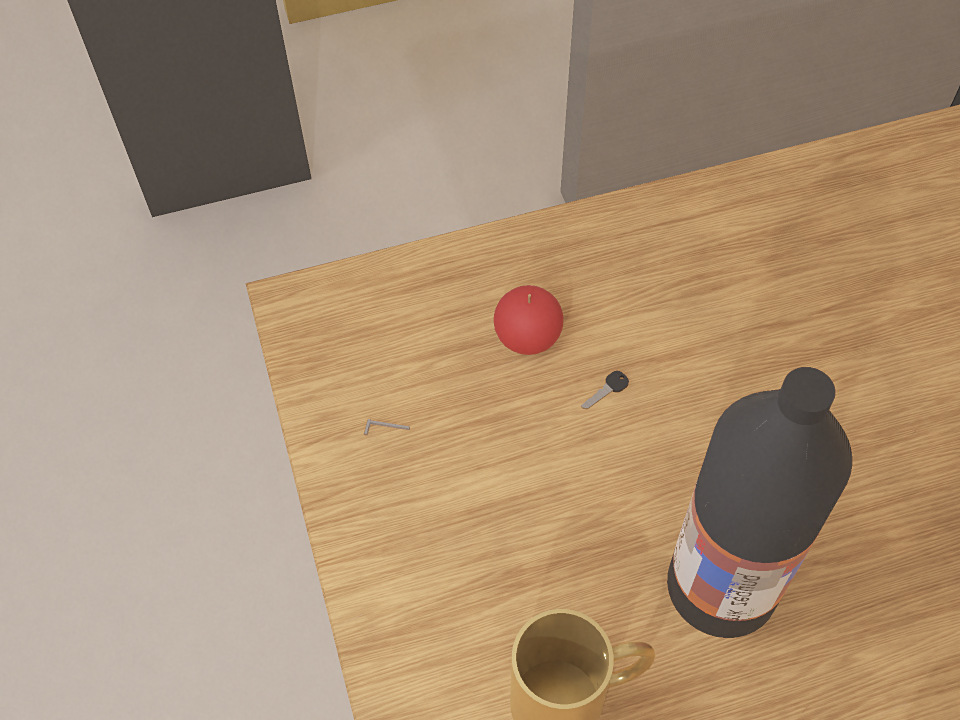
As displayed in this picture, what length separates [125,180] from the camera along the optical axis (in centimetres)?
239.6

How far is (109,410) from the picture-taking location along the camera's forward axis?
212.7 centimetres

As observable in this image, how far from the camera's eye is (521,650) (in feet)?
2.820

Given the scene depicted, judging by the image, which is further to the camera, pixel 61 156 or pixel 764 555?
pixel 61 156

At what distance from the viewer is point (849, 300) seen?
1103mm

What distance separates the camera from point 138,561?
198.1cm

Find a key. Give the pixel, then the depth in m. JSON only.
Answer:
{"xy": [608, 388], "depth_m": 1.054}

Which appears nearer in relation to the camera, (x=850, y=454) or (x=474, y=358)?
(x=850, y=454)

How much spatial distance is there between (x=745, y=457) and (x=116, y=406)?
1.606m

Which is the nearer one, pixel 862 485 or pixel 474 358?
pixel 862 485

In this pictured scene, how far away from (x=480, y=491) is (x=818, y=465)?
1.148 ft

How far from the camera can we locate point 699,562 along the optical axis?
85.9 cm

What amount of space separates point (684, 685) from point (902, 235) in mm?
488

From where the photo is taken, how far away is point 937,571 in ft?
3.175

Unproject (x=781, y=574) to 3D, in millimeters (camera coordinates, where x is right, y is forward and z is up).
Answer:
(207, 834, -147)

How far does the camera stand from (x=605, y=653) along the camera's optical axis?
33.00 inches

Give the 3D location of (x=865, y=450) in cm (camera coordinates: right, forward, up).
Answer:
(32.5, 102.4, -7.6)

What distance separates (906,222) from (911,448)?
0.242m
